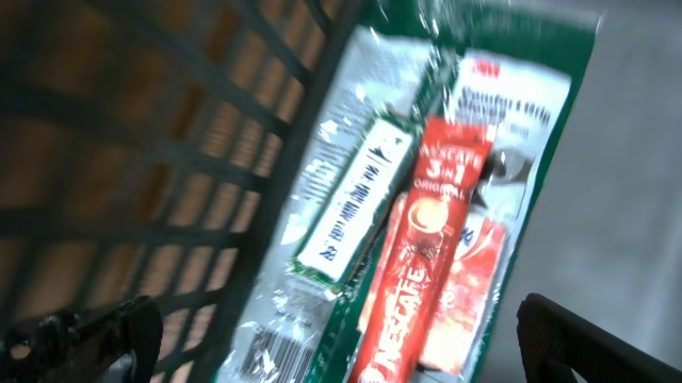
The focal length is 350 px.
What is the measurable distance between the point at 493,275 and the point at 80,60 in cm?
17.9

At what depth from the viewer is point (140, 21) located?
112mm

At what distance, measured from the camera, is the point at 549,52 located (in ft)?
0.65

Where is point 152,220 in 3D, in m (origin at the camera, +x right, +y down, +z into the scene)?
(-0.080, 0.012, 0.145)

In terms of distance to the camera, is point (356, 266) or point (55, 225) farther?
point (356, 266)

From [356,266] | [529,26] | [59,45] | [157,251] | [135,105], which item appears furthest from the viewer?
[529,26]

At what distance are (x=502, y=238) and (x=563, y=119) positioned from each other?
85 millimetres

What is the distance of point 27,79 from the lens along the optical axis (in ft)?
0.30

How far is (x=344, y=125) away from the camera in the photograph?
21.5 centimetres

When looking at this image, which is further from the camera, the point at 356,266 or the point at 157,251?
the point at 356,266

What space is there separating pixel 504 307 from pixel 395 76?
14.8cm

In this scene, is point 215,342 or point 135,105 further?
point 215,342

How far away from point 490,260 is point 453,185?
0.04 meters

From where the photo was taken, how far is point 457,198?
0.17m

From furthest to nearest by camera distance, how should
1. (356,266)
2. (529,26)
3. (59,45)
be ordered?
1. (529,26)
2. (356,266)
3. (59,45)

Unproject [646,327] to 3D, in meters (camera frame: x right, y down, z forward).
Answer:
(0.153, 0.068, 0.172)

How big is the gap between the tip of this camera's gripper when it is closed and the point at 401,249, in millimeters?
82

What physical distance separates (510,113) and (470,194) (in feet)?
0.20

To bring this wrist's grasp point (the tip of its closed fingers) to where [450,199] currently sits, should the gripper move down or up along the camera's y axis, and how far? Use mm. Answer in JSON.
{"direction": "up", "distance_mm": 30}

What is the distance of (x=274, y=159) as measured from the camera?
0.21m

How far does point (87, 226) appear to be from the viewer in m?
0.12

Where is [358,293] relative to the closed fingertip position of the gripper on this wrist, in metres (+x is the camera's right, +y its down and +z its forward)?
(0.010, 0.022, 0.096)

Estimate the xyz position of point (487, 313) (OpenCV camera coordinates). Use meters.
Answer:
(0.073, 0.060, 0.172)

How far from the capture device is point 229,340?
20.8cm

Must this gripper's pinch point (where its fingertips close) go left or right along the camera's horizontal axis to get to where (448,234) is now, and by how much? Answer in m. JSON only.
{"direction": "right", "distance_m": 0.052}

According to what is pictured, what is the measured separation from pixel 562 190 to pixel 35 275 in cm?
23.6

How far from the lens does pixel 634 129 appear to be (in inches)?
7.42
